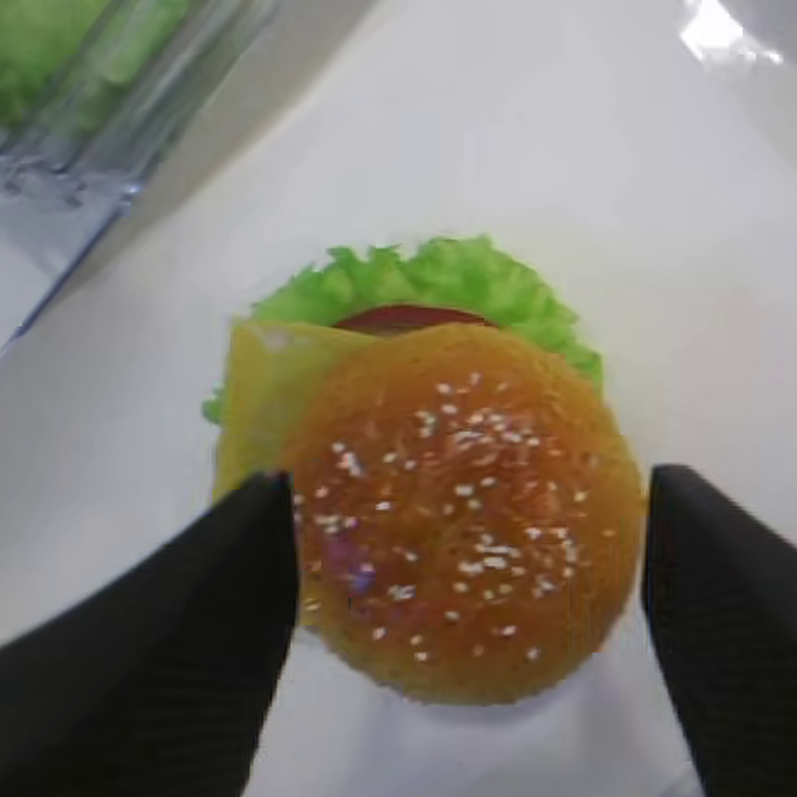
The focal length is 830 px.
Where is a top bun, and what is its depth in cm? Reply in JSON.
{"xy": [469, 500], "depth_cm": 17.8}
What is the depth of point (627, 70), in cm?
24.6
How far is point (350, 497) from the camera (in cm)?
18.4
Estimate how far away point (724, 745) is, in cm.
9.1
